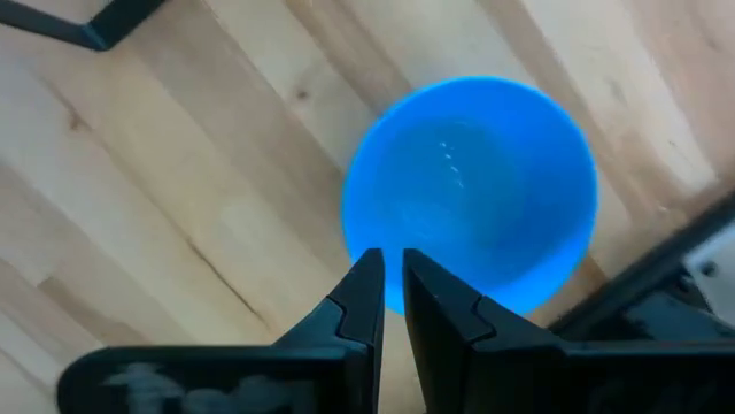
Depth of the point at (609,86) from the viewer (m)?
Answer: I'd estimate 0.207 m.
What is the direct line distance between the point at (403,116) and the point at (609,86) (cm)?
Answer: 11.9 cm
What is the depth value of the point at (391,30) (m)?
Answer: Its depth is about 0.195 m.
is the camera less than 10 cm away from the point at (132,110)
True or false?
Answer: False
